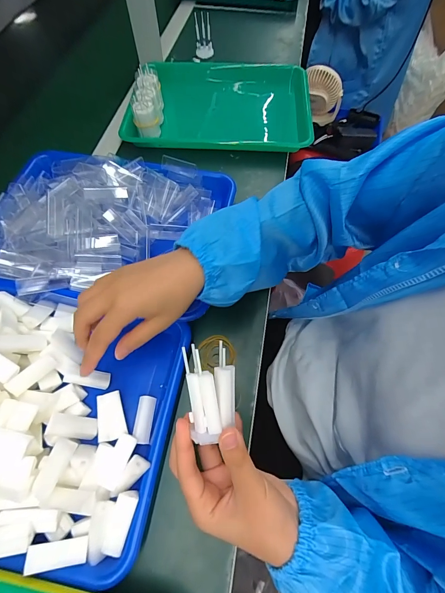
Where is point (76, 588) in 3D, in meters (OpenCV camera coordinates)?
(-0.118, 0.235, 0.258)

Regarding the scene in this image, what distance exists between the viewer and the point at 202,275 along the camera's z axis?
301 millimetres

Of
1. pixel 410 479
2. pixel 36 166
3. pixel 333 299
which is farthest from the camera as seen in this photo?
pixel 36 166

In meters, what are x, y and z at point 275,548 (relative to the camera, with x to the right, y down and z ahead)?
(0.040, 0.192, 0.241)

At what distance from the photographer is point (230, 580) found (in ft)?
0.932

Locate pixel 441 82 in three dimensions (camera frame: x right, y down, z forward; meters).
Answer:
(0.838, -0.825, 1.126)

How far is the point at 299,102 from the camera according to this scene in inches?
25.56

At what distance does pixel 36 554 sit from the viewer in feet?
0.848

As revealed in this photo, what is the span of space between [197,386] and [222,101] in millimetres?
643

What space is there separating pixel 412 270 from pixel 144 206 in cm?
34.6

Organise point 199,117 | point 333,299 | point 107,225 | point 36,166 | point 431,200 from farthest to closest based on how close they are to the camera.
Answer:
point 199,117
point 36,166
point 107,225
point 333,299
point 431,200

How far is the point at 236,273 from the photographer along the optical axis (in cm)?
31.3

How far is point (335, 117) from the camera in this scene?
1033 millimetres

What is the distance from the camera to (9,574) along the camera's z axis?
10.03 inches

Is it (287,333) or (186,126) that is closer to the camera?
(287,333)

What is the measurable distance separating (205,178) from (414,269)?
0.325 meters

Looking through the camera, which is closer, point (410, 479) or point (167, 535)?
point (410, 479)

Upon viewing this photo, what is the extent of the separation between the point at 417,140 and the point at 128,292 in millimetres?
307

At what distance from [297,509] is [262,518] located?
0.125ft

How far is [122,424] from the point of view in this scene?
12.59 inches

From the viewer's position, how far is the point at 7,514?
0.272 m

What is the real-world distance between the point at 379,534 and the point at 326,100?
113.2 centimetres

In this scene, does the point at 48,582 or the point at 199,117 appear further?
the point at 199,117
